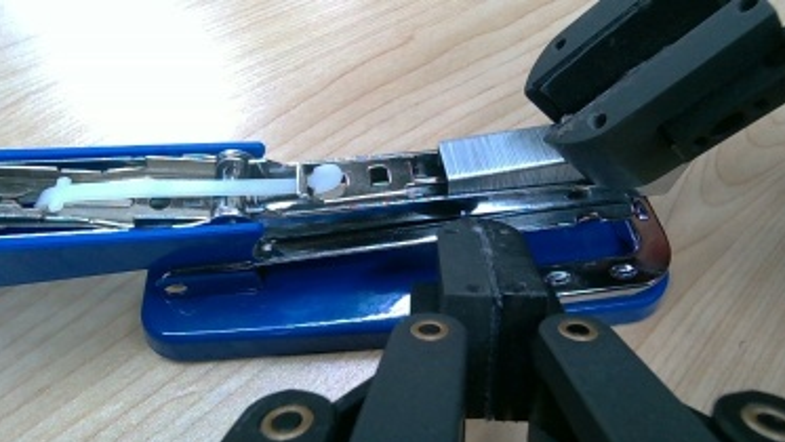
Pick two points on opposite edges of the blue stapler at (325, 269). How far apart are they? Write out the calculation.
Actual size ~ 4.4 cm
Opposite edges: (321, 161), (329, 351)
Size in pixels = sqrt((329 - 321)**2 + (351 - 161)**2) = 190 px
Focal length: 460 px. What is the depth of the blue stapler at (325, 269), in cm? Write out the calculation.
Depth = focal length * actual size / size in pixels = 460 * 4.4 / 190 = 10.7 cm
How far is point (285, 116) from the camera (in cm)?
15.6
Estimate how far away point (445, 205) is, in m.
0.103
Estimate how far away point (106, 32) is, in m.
0.171
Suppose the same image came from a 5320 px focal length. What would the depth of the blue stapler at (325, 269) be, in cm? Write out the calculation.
Depth = focal length * actual size / size in pixels = 5320 * 4.4 / 190 = 123.2 cm
